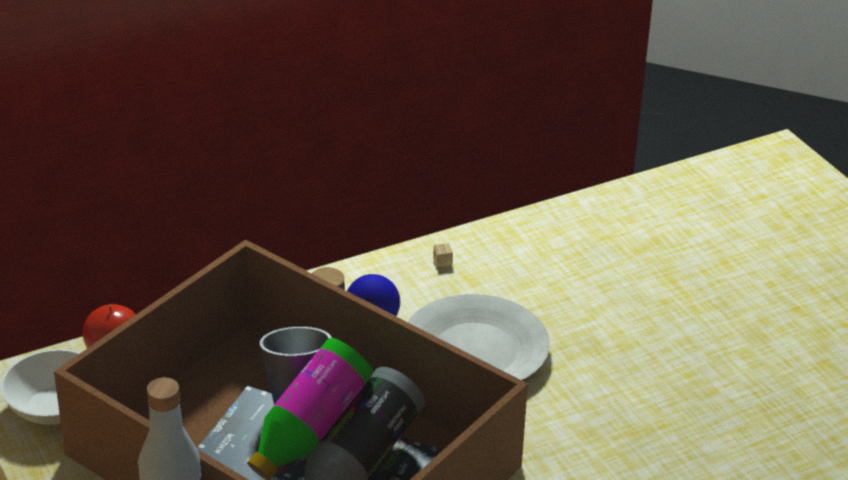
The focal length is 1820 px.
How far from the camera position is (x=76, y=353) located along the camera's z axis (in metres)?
2.070

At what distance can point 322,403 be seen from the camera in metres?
1.873

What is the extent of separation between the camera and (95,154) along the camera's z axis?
2.464m

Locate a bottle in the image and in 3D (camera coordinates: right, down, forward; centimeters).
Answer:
(310, 406), at (-11.6, 17.1, 186.9)

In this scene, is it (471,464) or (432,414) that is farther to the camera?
(432,414)

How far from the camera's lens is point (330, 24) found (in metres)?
2.531

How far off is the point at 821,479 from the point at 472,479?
1.288 feet

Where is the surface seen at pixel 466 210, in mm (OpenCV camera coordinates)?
(67, -46, 2854)

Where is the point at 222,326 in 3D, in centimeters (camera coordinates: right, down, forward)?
(-23.5, 10.1, 212.9)

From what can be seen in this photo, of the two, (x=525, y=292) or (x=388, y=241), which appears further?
(x=388, y=241)

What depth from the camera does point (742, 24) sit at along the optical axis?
13.863 feet

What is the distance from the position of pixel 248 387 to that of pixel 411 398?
0.221 meters

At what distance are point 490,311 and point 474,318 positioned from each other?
0.021 m

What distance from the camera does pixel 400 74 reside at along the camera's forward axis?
2.640 meters

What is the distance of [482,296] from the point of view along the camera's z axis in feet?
7.224

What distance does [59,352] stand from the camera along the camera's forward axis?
6.803 ft

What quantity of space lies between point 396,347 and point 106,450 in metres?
0.335

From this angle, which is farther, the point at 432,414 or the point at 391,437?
the point at 432,414
